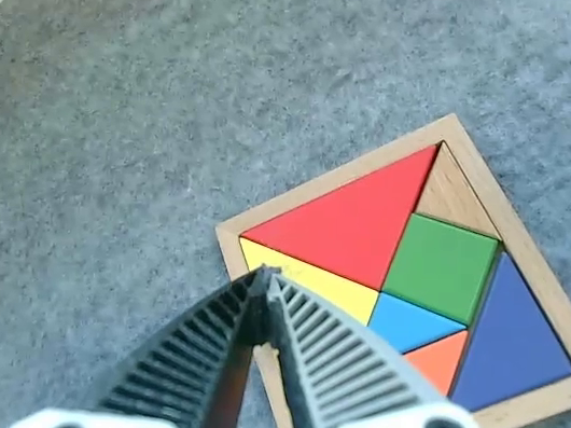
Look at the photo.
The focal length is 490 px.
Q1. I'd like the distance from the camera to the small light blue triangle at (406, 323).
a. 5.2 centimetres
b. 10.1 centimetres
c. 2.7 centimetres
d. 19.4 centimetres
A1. d

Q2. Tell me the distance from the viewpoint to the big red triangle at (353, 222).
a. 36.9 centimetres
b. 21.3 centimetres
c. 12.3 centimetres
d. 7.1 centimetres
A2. b

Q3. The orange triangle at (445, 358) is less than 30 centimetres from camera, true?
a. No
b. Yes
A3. b

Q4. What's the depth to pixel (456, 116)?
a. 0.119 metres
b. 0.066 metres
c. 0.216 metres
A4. c

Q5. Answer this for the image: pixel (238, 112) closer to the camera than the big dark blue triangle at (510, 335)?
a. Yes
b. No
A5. b

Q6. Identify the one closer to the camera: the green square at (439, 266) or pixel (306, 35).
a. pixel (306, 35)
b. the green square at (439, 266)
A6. b

